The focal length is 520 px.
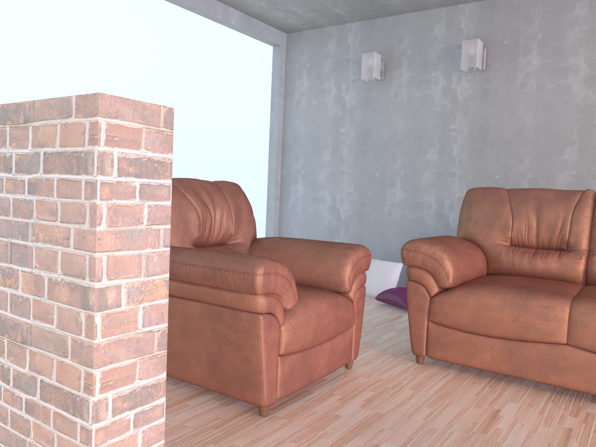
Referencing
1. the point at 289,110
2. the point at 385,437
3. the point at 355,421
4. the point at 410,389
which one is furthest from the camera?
the point at 289,110

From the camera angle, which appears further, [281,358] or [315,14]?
[315,14]

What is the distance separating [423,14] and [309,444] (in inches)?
150

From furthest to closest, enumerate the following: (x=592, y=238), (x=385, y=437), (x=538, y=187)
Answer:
(x=538, y=187) > (x=592, y=238) > (x=385, y=437)

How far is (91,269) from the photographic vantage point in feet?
3.53

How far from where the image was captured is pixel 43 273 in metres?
1.18

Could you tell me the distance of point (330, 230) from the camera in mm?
4989

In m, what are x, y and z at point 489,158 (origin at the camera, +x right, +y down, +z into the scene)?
(1.53, -0.52, 4.14)

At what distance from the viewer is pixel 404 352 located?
291cm

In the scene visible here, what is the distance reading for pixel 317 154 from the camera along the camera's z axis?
199 inches

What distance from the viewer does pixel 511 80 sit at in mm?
4033

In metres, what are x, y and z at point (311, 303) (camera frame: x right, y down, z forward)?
(0.06, 0.34, 2.20)

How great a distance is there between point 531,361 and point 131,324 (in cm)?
194

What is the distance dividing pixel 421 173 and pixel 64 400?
12.4 ft

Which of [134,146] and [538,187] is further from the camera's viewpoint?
[538,187]

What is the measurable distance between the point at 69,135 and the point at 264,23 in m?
4.19

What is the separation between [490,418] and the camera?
6.80ft

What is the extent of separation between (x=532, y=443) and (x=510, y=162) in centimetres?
265

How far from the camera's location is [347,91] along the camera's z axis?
4853 millimetres

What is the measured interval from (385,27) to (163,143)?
393 cm

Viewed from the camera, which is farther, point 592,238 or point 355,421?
point 592,238

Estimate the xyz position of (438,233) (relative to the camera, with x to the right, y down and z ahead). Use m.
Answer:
(1.20, 0.08, 4.39)

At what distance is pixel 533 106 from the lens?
3947 mm
